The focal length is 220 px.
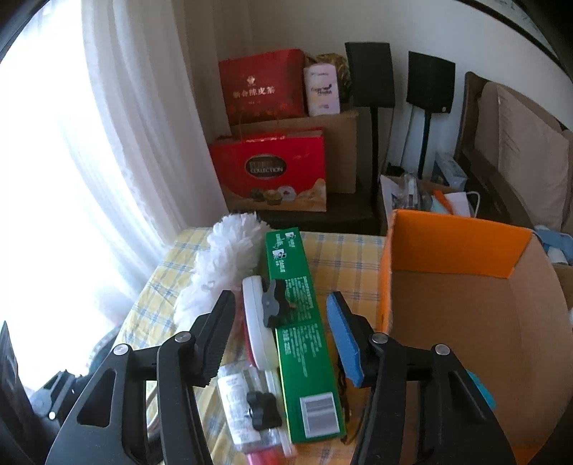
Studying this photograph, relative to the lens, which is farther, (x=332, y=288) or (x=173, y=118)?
(x=173, y=118)

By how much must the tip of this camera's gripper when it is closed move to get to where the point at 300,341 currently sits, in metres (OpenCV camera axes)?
(0.015, 0.049, 0.038)

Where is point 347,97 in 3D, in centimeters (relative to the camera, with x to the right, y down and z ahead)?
(22.9, -47.6, 61.5)

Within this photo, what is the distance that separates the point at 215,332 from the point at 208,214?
49.5 cm

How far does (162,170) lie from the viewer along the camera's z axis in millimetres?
387

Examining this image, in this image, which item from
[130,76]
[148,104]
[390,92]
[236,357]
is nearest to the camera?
[236,357]

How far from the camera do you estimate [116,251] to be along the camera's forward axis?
0.388 m

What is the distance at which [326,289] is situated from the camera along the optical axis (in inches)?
10.31

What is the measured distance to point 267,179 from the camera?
1.951 ft

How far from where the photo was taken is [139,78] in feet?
0.873

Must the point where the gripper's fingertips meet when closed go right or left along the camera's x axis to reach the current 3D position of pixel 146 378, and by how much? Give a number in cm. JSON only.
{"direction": "left", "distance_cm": 5.1}

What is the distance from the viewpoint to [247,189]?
0.632 meters

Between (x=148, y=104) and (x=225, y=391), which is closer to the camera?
(x=225, y=391)

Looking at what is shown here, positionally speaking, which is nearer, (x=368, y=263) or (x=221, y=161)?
(x=368, y=263)

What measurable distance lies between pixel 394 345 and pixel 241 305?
0.557 feet

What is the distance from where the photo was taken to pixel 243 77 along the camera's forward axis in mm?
468

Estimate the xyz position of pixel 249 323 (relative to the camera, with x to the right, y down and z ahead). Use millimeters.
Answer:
(-28, 77, 187)

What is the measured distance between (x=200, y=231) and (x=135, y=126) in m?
0.228

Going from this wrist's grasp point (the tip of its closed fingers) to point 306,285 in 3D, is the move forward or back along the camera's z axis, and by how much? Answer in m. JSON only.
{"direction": "forward", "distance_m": 0.077}

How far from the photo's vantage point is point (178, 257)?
0.342 metres

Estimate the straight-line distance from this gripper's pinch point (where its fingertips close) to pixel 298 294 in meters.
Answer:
0.075

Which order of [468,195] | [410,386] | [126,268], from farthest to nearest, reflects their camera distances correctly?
[468,195] > [126,268] > [410,386]

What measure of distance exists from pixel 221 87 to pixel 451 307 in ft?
2.253

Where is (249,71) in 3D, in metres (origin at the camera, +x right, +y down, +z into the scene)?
(-0.082, -0.438, 0.455)

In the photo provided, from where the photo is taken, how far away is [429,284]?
0.757ft

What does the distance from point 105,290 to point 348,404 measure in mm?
518
